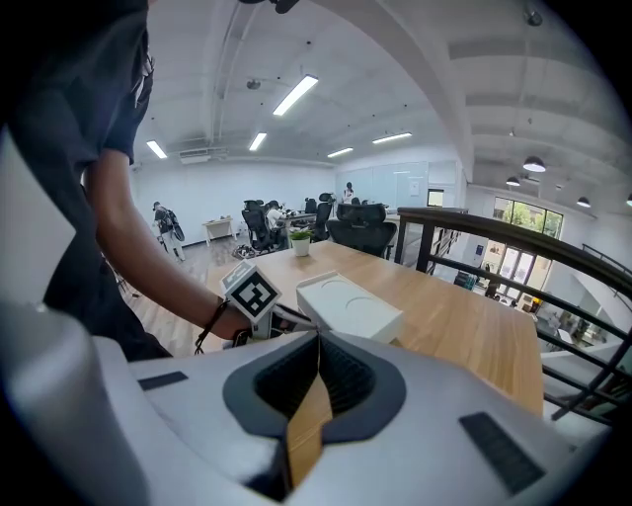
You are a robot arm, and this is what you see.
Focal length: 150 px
1. How far from the camera would you say the surface at [292, 138] is?
Around 15.2 ft
2. What distance separates the surface at [271, 207] from the camera?
Around 9.1 ft
3. distance camera the surface at [365, 155]
Around 16.8 ft
4. Is the surface at [238, 287] nearer the camera than the surface at [451, 223] is?
Yes
5. Looking at this photo, what's the depth of the surface at [288, 203]?
Around 18.2 ft
6. Estimate the true distance between the surface at [288, 203] and the surface at [451, 223].
Around 18.4 ft
